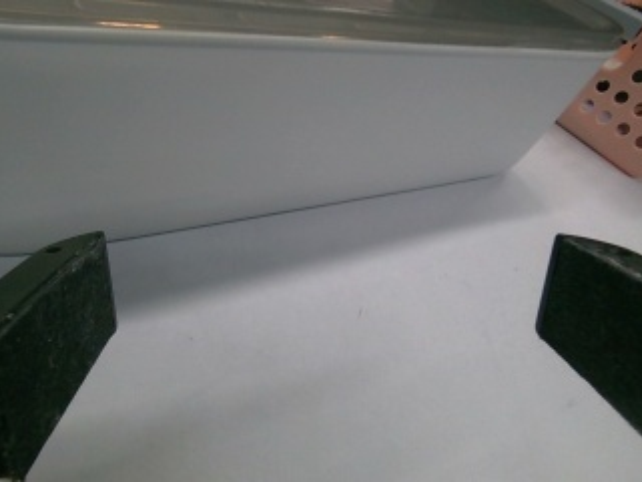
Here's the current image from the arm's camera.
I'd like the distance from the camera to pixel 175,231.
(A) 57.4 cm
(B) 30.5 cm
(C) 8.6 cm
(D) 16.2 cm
(D) 16.2 cm

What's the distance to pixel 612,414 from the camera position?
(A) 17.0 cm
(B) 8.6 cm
(A) 17.0 cm

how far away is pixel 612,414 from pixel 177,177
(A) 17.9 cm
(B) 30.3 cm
(A) 17.9 cm

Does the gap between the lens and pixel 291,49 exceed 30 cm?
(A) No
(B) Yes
(A) No

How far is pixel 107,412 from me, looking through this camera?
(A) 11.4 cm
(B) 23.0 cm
(A) 11.4 cm

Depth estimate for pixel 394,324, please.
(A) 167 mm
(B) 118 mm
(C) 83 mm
(A) 167 mm

